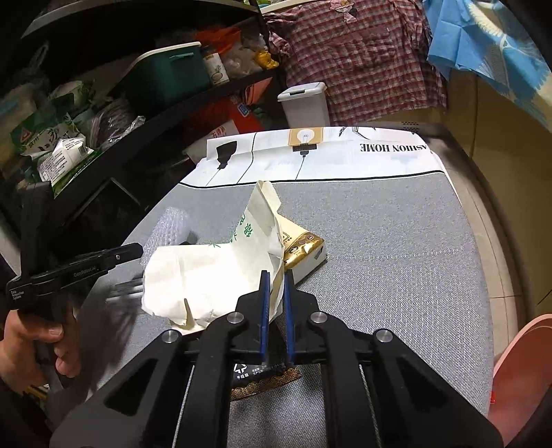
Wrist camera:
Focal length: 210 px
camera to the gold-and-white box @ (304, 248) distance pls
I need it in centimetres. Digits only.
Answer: 16.1
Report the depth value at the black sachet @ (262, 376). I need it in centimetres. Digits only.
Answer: 11.8
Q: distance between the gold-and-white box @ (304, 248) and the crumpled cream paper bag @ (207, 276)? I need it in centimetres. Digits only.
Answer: 7.9
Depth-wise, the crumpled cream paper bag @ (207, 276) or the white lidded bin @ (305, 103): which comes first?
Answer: crumpled cream paper bag
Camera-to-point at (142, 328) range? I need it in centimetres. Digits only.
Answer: 17.1
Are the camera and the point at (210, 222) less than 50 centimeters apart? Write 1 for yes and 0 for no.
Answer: 1
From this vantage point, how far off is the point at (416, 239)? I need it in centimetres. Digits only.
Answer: 15.5
